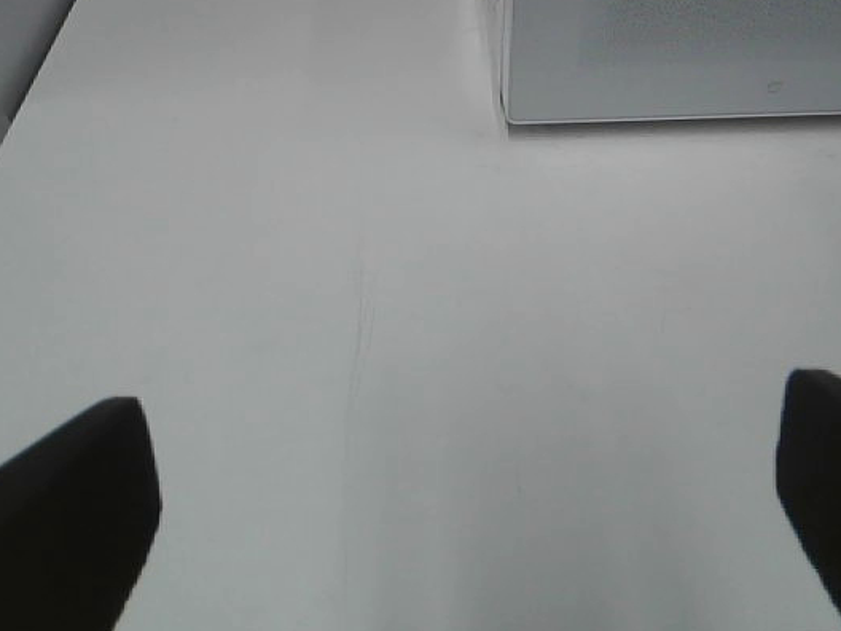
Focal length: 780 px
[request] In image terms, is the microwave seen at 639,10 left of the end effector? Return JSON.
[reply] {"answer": false}
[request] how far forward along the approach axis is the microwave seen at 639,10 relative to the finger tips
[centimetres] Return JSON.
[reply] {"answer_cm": 40.1}
